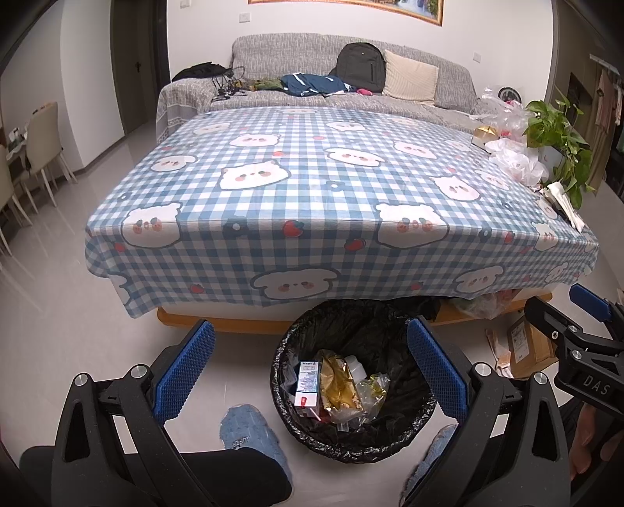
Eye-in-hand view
The surface at (448, 322) sits 20 in from the camera.
The surface at (227, 218) sits 10 in from the camera.
The surface at (485, 201) sits 13 in from the camera.
The surface at (115, 317) sits 25 in from the camera.
The surface at (354, 93) sits 48 in from the camera.
